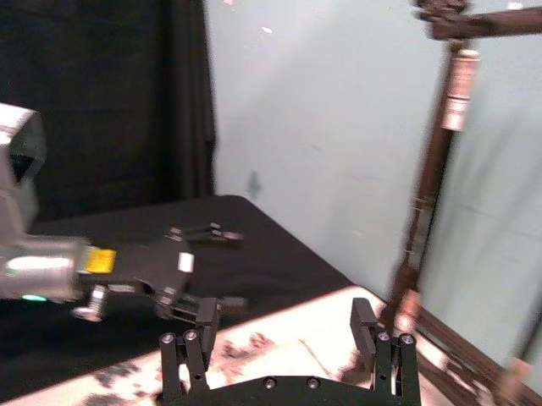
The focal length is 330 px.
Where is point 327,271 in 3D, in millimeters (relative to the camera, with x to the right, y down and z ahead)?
(95, 111, 545)

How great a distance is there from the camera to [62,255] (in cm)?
28.9

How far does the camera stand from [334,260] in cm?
60.8

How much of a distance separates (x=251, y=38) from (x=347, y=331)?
0.69 metres

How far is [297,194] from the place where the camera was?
70.2 cm

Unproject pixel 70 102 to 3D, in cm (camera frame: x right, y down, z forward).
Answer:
(-47.5, -24.1, 79.2)

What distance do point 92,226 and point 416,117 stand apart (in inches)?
24.95

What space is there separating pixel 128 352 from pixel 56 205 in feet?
2.06

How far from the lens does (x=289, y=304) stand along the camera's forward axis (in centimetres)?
46.7

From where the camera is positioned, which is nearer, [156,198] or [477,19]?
[477,19]

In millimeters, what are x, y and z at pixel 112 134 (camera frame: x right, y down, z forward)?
(-407, -178, 863)

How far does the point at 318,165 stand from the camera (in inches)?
24.49

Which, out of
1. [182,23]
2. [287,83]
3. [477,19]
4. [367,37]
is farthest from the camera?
[182,23]

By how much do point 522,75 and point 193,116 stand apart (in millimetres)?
778

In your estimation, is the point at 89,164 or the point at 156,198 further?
the point at 156,198

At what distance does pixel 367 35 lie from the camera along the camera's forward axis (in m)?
0.46

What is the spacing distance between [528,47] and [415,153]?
153 millimetres

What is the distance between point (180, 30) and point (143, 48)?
0.348ft

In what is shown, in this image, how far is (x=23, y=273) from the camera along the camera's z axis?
0.28m

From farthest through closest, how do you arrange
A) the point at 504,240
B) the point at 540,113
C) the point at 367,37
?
the point at 367,37 → the point at 504,240 → the point at 540,113

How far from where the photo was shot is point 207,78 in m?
0.94

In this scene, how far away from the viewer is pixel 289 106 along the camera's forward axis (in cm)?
68.5

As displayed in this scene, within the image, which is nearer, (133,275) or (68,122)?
(133,275)
